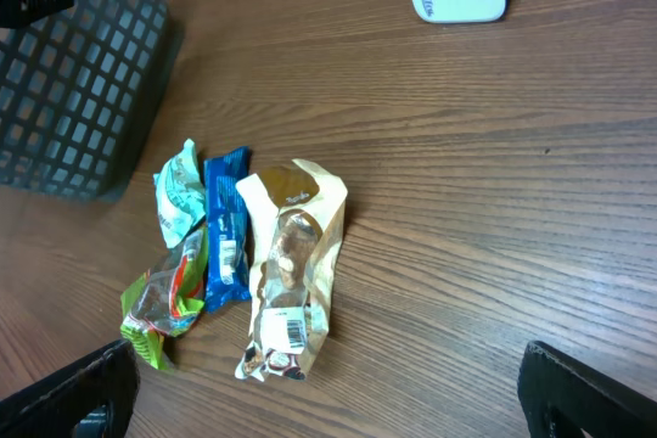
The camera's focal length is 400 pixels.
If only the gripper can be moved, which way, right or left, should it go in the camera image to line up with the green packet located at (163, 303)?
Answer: Left
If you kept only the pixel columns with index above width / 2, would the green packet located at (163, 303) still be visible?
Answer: No
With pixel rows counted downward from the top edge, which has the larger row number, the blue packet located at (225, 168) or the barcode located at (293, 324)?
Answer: The barcode
